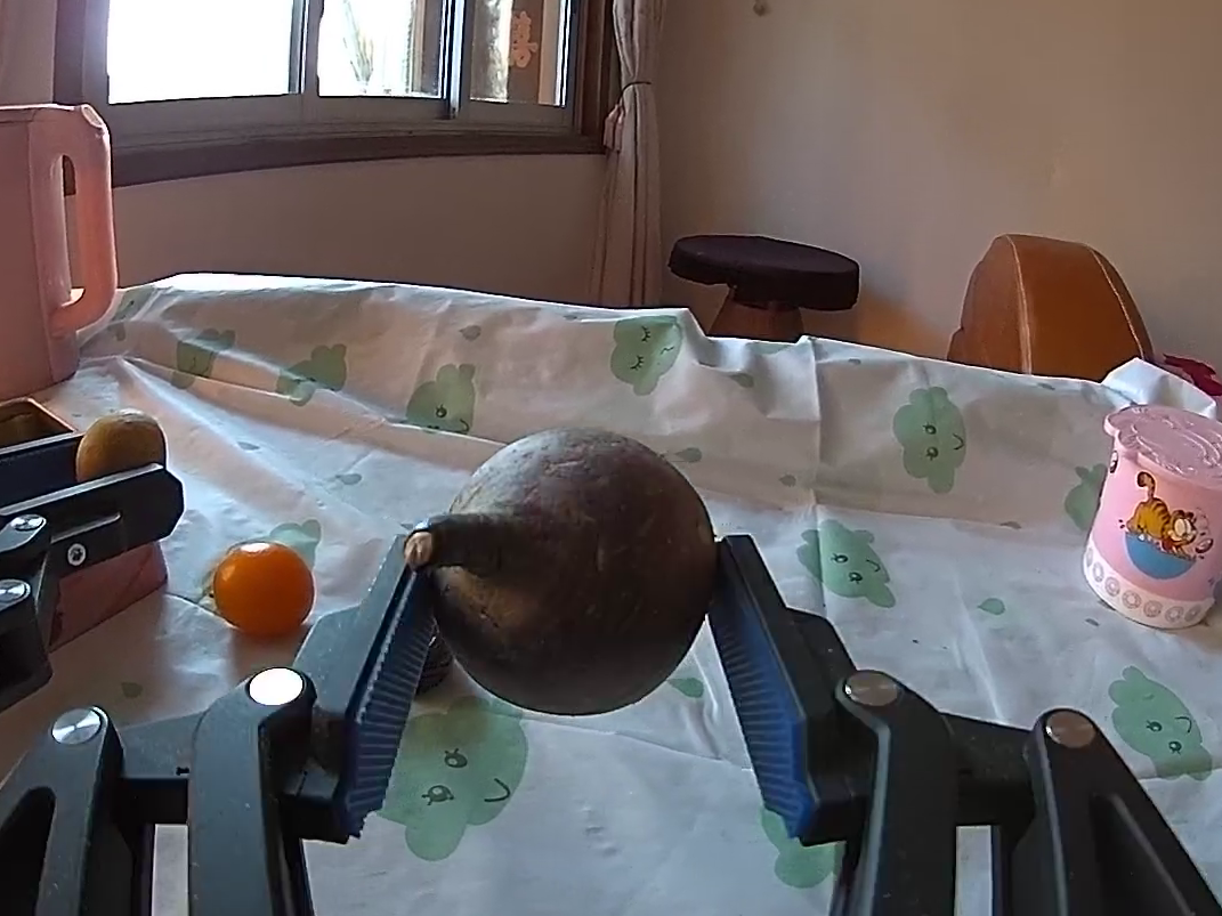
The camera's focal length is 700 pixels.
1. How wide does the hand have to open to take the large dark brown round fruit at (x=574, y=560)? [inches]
1.8
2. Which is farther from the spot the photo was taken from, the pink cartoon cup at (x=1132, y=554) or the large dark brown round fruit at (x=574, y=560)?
pink cartoon cup
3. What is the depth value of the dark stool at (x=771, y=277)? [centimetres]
191.7
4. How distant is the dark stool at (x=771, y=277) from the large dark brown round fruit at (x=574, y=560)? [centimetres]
193.3
